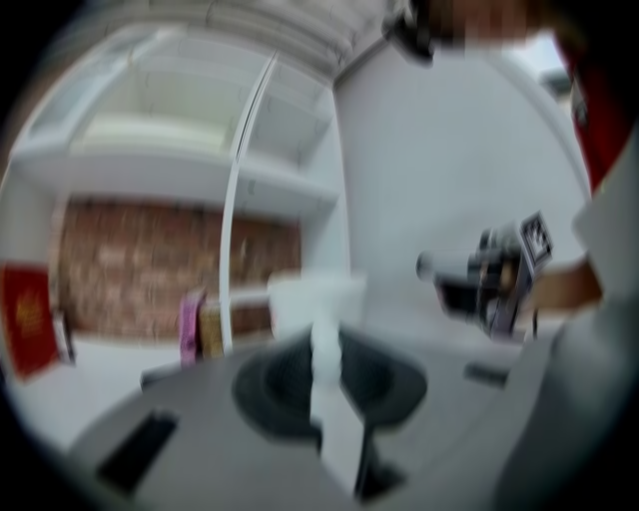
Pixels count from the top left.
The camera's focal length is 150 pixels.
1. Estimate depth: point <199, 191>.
About 0.324 m.
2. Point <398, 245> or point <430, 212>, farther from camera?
Point <398, 245>.
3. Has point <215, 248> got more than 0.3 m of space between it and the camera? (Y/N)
Y.
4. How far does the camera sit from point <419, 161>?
About 0.530 m.
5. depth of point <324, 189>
About 0.373 m.
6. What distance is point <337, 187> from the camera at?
About 0.408 m.
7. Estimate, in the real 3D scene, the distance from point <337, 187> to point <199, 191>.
About 0.381 m.
